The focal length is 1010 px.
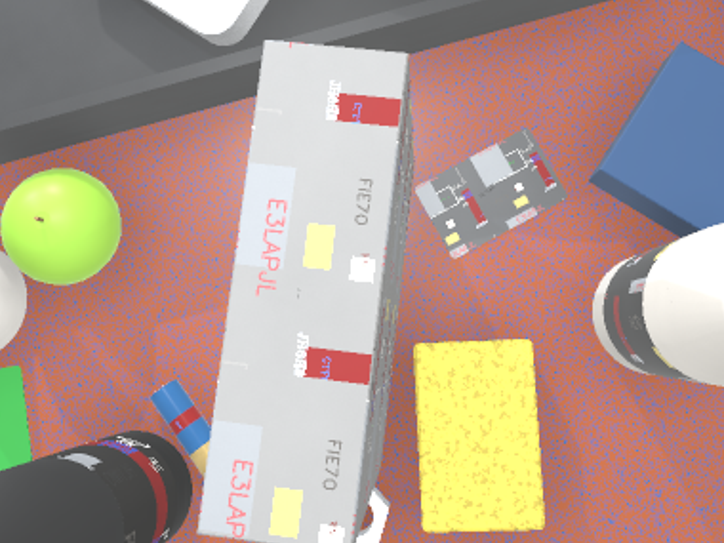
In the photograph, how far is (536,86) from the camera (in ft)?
2.19

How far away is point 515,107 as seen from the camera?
666mm

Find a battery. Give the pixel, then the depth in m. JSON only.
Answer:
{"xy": [183, 422], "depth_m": 0.645}

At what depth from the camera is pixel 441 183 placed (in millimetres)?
665

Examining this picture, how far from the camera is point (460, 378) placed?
62.0 cm

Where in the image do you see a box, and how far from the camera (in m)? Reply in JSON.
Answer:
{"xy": [313, 300], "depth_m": 0.393}

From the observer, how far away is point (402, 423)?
65.7 cm

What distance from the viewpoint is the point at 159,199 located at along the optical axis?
0.68 meters
